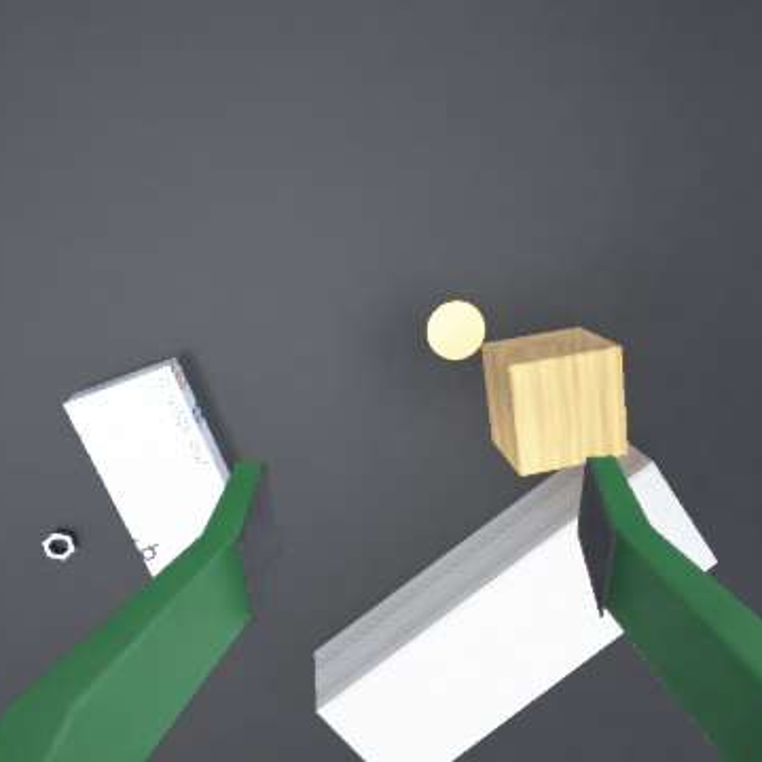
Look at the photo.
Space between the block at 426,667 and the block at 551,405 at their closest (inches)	0.4
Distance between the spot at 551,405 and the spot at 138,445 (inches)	5.7
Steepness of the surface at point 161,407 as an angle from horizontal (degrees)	0
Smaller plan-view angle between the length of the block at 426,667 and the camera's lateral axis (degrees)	36
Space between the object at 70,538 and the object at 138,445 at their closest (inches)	0.9
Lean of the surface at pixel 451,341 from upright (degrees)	90
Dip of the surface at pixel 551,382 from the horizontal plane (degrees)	0
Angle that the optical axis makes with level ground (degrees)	75
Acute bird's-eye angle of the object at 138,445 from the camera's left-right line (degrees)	70
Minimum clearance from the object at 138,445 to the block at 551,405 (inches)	4.0
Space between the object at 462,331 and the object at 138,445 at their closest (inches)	3.5
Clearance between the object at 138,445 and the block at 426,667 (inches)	1.8
